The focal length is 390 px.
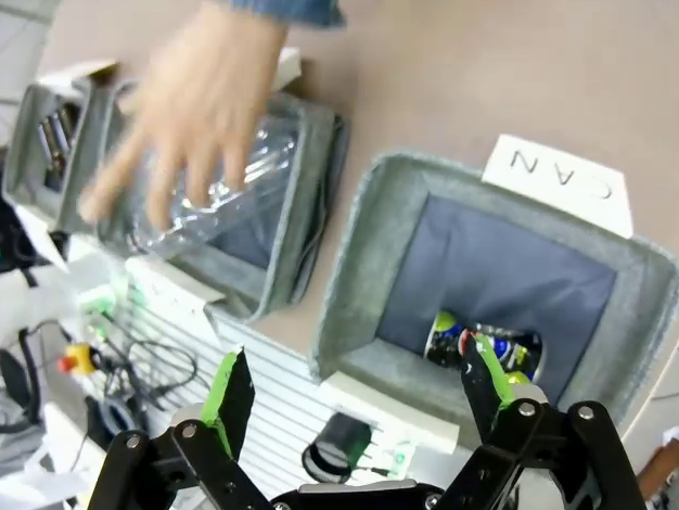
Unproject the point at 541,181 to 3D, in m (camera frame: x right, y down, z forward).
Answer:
(0.155, -0.057, 0.275)

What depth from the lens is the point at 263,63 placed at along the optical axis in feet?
0.800

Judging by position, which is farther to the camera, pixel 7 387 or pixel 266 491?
pixel 7 387

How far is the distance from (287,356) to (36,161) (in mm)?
603

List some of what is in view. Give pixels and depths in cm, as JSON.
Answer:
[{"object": "CAN basket", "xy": [362, 277], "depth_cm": 38.7}]

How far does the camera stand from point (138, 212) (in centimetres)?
49.5

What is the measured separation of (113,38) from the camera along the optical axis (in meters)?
0.531

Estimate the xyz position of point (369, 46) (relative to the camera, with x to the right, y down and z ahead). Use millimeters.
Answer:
(32, -227, 391)

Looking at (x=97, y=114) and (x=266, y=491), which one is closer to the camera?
(x=97, y=114)

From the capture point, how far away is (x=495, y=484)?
0.072 meters

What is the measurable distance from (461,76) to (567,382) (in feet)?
1.085

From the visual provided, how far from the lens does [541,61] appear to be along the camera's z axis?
0.330 meters

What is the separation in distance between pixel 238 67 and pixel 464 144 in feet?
0.761

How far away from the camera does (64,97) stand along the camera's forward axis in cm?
56.4

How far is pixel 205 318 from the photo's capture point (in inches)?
15.92

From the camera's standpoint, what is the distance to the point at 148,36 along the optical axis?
1.643 ft

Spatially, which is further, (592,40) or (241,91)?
(592,40)

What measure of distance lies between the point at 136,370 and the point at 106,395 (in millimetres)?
109
